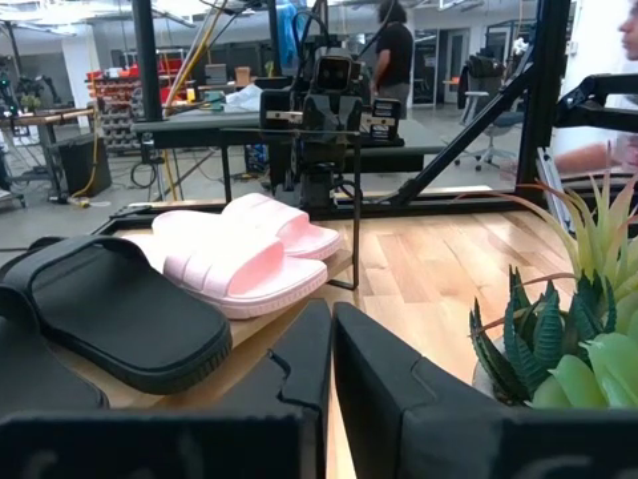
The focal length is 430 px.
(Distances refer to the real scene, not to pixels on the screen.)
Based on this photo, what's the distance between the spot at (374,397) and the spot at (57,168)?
411.5cm
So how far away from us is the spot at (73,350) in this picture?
32.5cm
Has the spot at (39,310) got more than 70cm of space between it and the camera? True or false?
False
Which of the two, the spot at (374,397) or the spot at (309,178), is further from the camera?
The spot at (309,178)
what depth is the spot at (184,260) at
39.1cm
